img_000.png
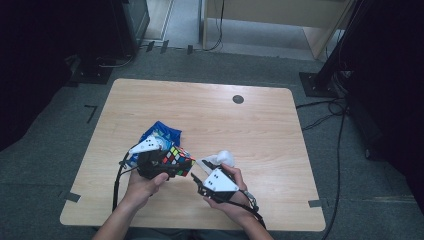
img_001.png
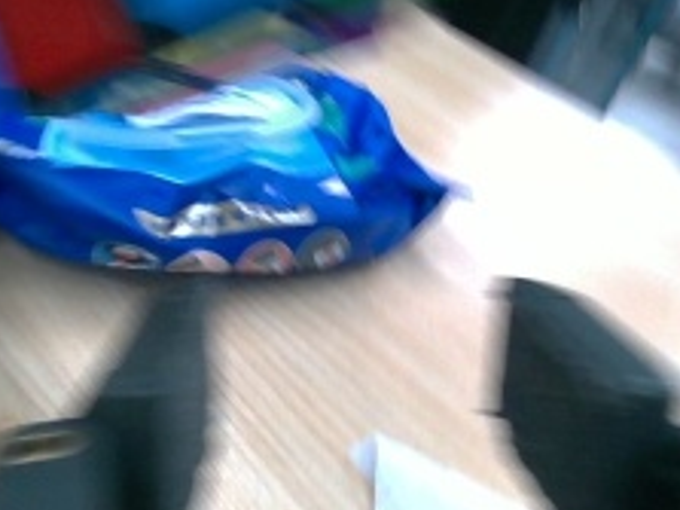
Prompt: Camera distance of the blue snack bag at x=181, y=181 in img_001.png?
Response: 220 mm

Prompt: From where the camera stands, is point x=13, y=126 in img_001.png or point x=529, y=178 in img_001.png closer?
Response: point x=13, y=126 in img_001.png

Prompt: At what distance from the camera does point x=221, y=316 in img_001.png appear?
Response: 228 mm

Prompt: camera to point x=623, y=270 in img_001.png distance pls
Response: 343 mm

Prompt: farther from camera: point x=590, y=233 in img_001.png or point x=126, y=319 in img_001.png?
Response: point x=590, y=233 in img_001.png

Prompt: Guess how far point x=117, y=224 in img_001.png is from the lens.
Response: 202 mm

